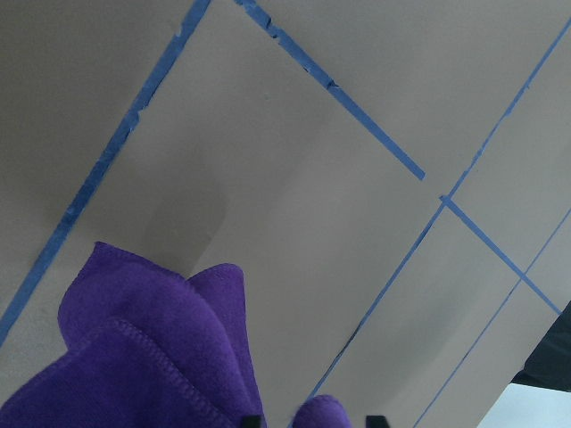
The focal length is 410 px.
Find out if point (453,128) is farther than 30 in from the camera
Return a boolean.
False
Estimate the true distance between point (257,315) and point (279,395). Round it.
Estimated: 6 in.
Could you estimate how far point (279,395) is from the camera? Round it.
The depth is 21 in.
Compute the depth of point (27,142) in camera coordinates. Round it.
That's 10 in.
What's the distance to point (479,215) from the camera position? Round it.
The camera is 24 in from point (479,215).
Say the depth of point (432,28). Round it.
That's 16 in.
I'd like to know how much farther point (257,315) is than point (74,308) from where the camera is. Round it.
7 in behind.
